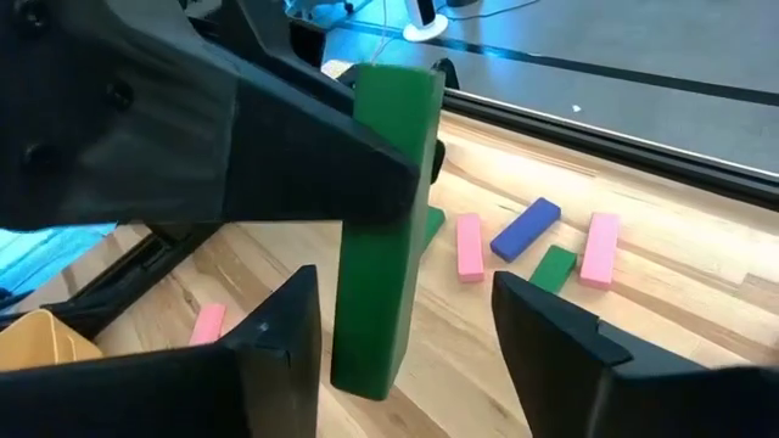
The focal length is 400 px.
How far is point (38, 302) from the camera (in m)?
0.572
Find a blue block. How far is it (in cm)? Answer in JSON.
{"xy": [539, 217], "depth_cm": 38.9}
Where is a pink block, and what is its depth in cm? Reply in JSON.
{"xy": [469, 223], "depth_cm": 41.1}
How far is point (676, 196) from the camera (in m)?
0.375
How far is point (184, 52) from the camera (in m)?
0.068
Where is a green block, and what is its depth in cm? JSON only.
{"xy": [558, 262], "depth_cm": 35.5}
